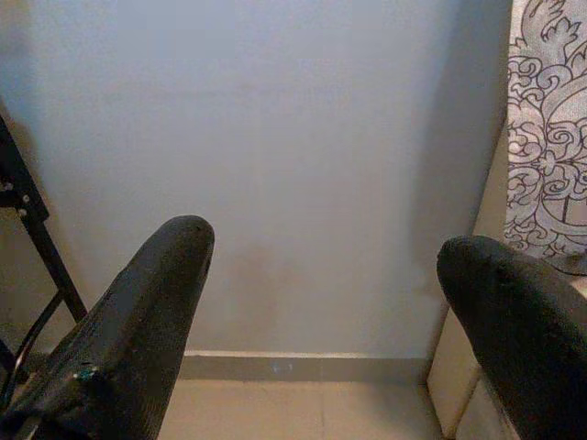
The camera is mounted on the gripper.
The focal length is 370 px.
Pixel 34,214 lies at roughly 59.2cm from the camera.
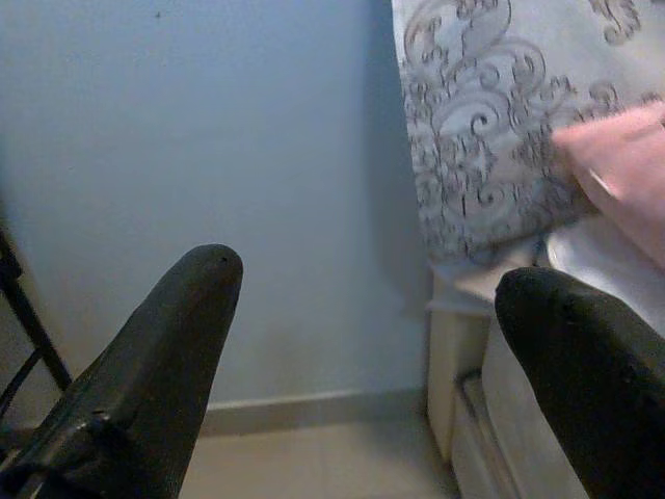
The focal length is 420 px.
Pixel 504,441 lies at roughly 53.2cm from the camera.
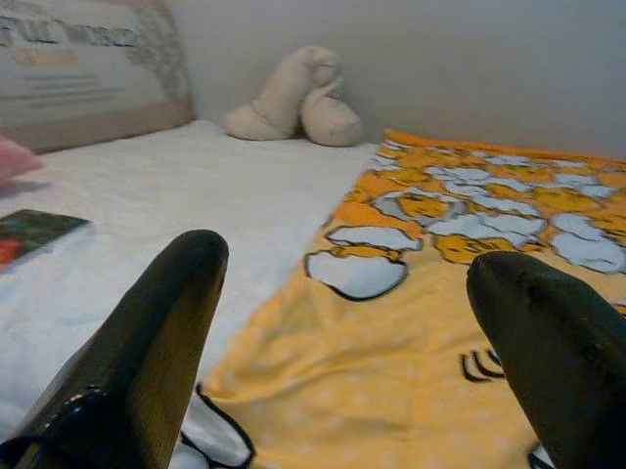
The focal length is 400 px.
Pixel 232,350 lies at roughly 34.1cm from the camera.
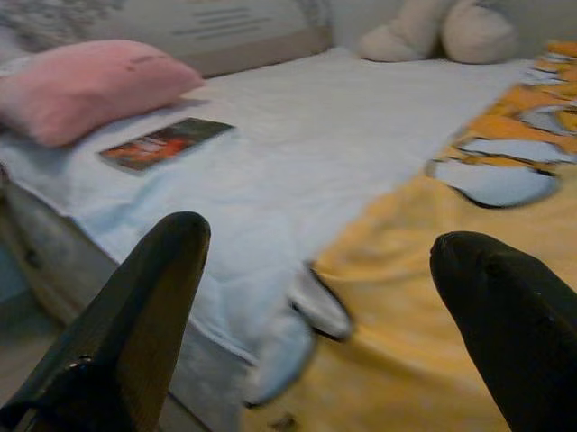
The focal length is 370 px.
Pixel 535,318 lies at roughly 6.5cm from the camera.
